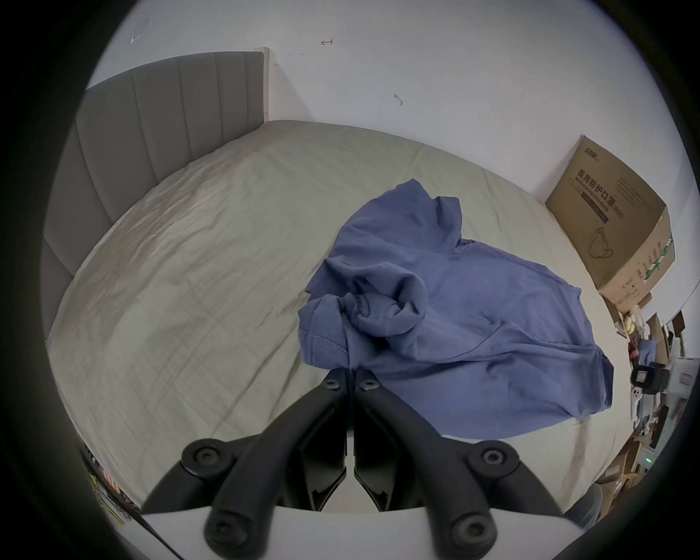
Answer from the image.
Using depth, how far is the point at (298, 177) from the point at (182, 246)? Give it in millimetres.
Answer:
259 millimetres
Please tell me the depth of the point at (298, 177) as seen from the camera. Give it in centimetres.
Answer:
38.4 centimetres
